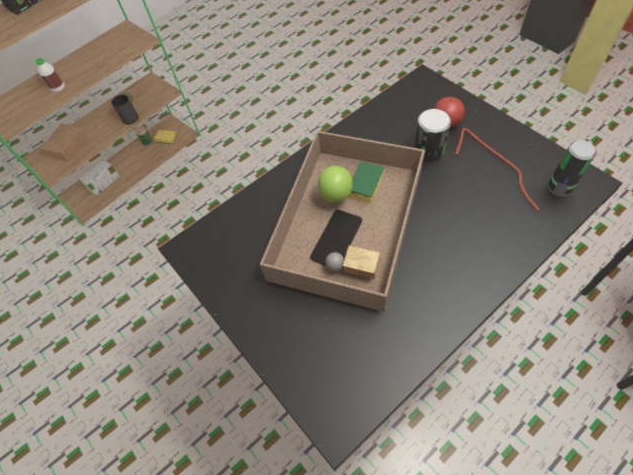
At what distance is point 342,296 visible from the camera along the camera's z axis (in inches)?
36.34

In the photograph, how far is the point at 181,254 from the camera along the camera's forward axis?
1034 mm

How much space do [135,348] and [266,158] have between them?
113.8cm

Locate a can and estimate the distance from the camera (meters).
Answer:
(571, 168), 0.954 meters

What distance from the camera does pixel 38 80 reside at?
195.3 cm

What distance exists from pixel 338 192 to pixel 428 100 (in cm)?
44.1

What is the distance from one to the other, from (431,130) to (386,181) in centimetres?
15.6

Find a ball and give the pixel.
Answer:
(334, 261)

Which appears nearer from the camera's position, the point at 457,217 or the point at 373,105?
the point at 457,217

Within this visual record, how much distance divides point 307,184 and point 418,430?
1.08 m

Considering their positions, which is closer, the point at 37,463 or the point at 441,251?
the point at 441,251

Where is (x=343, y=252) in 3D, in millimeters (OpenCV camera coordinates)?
(59, 33, 990)

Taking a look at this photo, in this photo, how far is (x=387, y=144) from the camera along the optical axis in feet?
3.47

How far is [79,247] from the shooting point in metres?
2.22

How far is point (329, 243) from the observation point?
100.5 centimetres

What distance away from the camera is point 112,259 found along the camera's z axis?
2164 millimetres

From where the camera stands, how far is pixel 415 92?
4.099 ft

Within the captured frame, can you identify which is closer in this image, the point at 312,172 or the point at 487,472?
the point at 312,172

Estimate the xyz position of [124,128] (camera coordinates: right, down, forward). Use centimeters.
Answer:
(-92.2, -52.4, 218.3)
